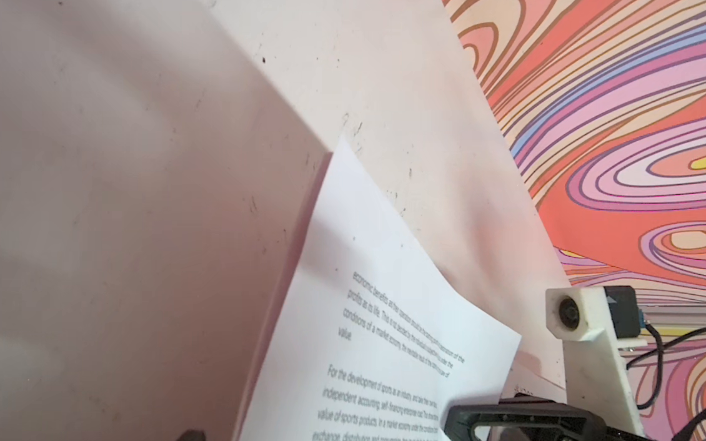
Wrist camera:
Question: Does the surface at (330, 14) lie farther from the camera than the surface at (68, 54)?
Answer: yes

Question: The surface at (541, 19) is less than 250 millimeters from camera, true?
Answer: no

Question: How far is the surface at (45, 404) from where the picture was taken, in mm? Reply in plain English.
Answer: The distance from the camera to the surface at (45, 404) comes out to 94 millimeters.

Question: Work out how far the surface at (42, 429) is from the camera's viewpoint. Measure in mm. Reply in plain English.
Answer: The distance from the camera to the surface at (42, 429) is 93 millimeters.

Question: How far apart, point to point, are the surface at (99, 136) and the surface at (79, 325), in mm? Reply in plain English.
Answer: The vector from the surface at (99, 136) to the surface at (79, 325) has a length of 45 millimeters.

